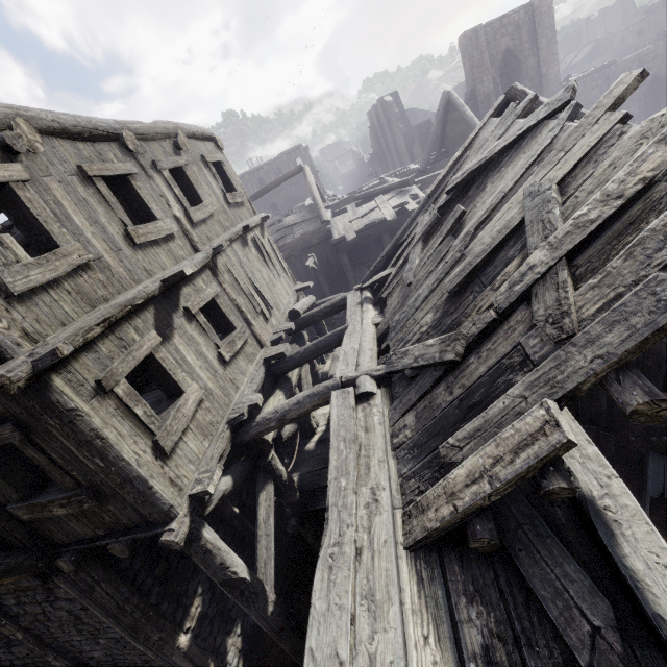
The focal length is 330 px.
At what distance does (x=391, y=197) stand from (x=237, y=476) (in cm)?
1510

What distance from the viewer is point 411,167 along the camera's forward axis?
2348 centimetres

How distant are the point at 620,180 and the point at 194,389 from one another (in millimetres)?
6207

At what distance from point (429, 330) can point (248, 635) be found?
331 inches

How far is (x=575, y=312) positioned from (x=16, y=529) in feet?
24.8

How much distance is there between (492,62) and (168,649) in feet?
112

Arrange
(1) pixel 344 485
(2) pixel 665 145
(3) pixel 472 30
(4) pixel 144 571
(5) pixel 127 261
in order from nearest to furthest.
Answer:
(2) pixel 665 145, (1) pixel 344 485, (5) pixel 127 261, (4) pixel 144 571, (3) pixel 472 30

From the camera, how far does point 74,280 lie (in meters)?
4.64

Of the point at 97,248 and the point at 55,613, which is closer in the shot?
the point at 97,248

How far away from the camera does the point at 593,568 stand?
8.41ft

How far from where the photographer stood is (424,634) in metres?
2.60

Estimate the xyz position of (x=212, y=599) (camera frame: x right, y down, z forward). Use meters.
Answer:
(-2.64, 5.78, 7.24)

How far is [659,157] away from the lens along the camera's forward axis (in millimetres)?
2725

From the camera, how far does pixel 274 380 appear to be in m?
8.45

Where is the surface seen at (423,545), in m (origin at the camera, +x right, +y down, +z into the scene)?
(0.83, 1.95, 3.06)

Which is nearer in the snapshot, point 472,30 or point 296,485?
point 296,485

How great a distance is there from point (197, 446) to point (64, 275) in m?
3.17

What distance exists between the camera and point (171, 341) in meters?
5.87

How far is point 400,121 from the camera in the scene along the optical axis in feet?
104

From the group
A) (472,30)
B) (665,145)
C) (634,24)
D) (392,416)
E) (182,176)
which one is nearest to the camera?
(665,145)

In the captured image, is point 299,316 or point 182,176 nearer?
point 182,176

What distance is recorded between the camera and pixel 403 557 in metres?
3.13

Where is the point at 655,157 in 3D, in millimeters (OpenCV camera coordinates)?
(2657, -1451, 2756)
